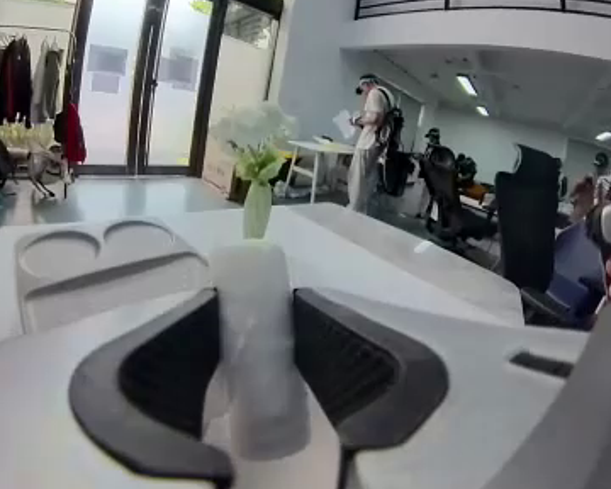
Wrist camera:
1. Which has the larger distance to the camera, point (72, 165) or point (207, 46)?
It's point (207, 46).
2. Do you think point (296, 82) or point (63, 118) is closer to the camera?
That would be point (63, 118).
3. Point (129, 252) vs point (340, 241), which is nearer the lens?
Point (129, 252) sits closer.
